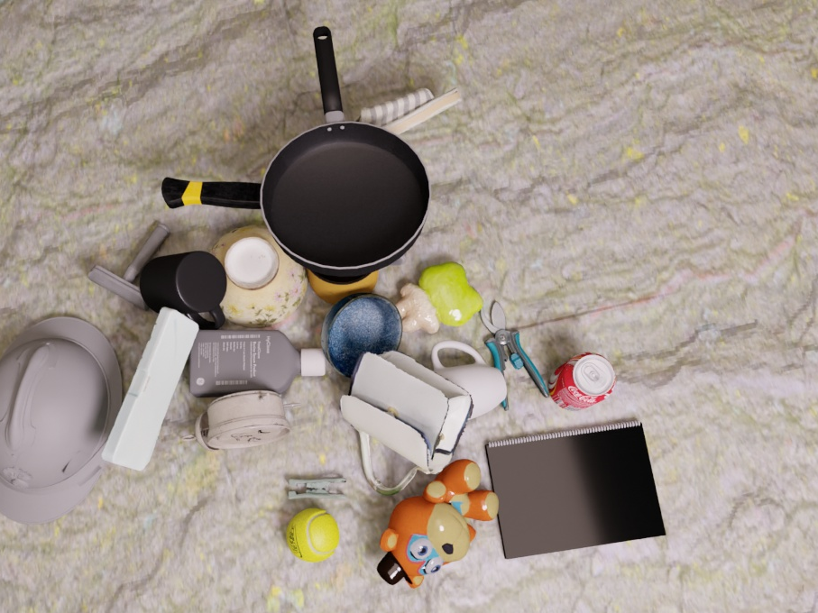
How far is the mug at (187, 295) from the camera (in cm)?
107.6
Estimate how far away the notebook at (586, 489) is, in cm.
106.6
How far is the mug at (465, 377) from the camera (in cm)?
106.8
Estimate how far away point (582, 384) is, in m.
1.019
